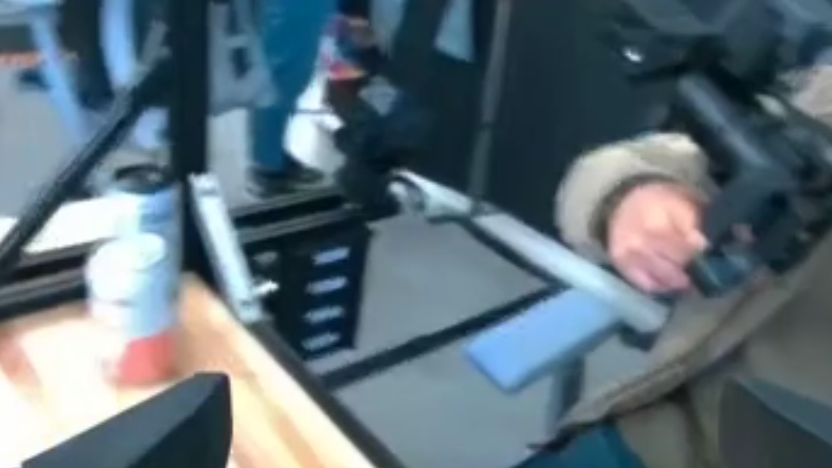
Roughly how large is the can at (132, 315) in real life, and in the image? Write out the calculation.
Actual span ≈ 12.8 cm
Endpoints: (132, 234), (132, 384)
Span in the image = 384 − 234 = 150 px
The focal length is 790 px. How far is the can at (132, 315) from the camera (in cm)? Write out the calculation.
Distance from the camera = focal length × actual span / span in the image = 790 × 12.8 / 150 = 67.4 cm
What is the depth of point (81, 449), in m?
0.08
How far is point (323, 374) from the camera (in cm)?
200.9
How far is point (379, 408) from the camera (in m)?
1.93
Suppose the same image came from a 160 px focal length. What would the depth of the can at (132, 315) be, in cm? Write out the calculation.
Distance from the camera = focal length × actual span / span in the image = 160 × 12.8 / 150 = 13.7 cm
